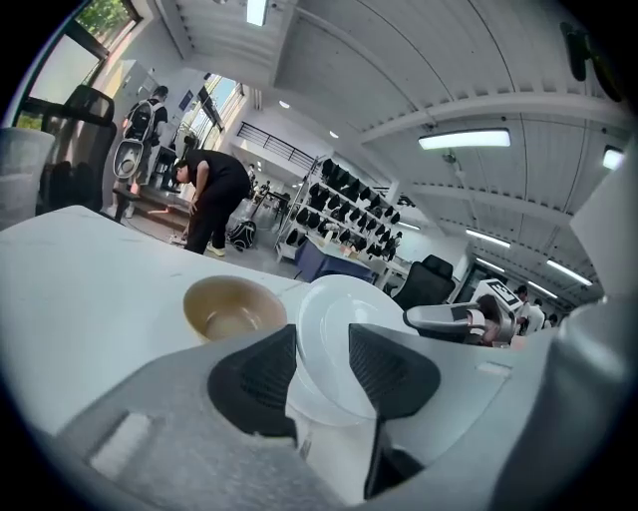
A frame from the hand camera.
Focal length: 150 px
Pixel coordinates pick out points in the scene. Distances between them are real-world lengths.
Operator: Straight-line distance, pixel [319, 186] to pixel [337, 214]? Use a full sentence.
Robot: Measured point to point, pixel [319, 186] and pixel [337, 214] are 582 millimeters apart.
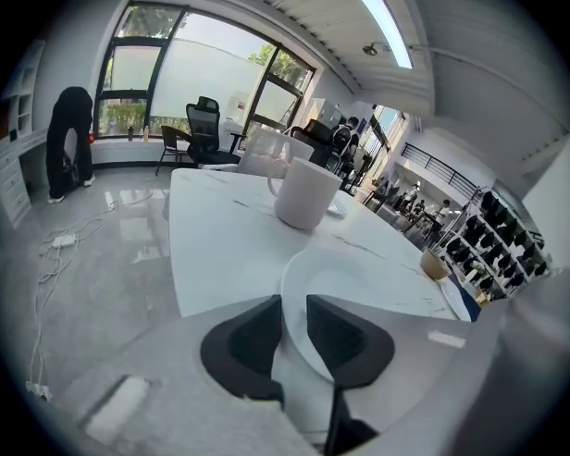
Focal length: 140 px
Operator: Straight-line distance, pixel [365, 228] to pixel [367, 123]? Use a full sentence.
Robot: Measured point to point, pixel [365, 228] and pixel [367, 123] are 4988 millimeters apart.
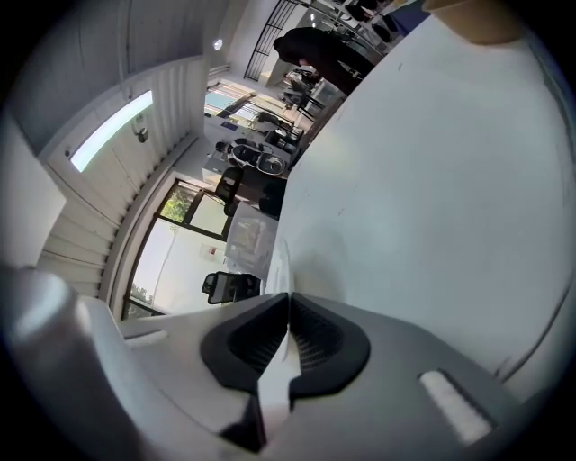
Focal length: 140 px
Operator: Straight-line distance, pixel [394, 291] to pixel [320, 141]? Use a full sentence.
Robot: Measured point to point, pixel [394, 291] and pixel [320, 141] are 315 millimeters apart.
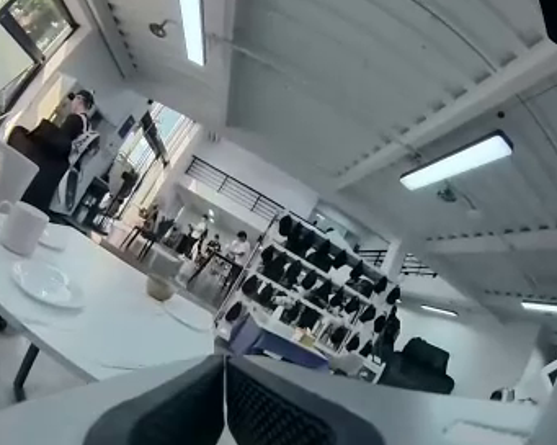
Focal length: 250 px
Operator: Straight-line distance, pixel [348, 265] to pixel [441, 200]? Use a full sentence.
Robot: Measured point to point, pixel [348, 265] and pixel [441, 200] are 1491 millimeters apart.
